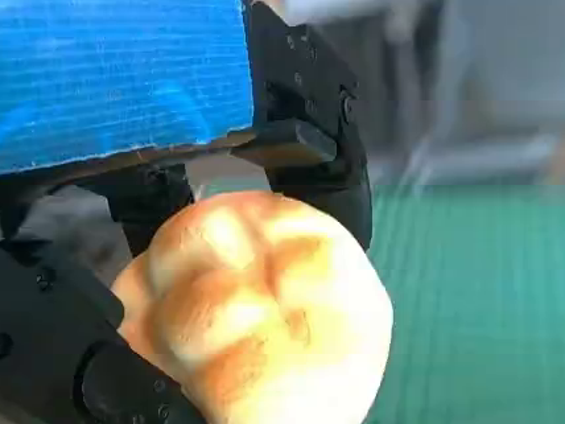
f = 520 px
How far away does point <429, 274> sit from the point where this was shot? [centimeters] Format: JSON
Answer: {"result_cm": 29}
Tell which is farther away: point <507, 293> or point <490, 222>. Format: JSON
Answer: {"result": "point <490, 222>"}
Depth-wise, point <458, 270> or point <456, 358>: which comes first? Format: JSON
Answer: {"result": "point <456, 358>"}
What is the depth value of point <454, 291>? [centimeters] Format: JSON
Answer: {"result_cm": 28}
